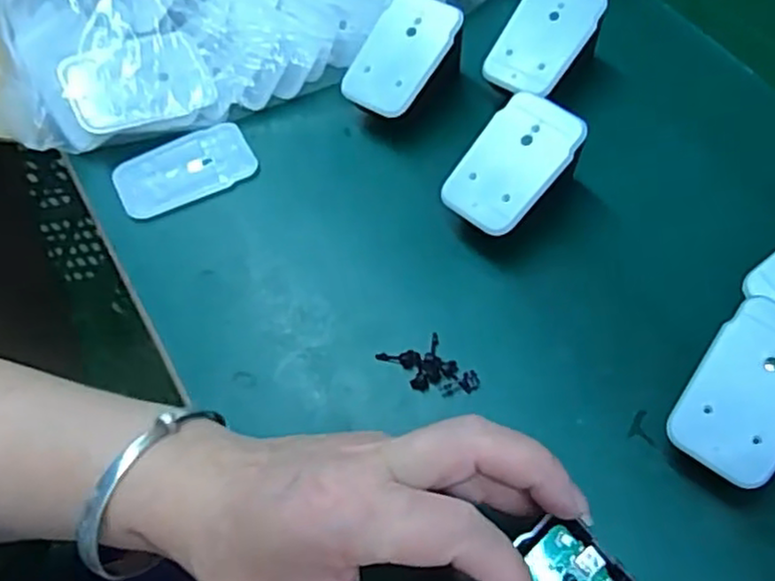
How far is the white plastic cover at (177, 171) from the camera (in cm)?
38.0
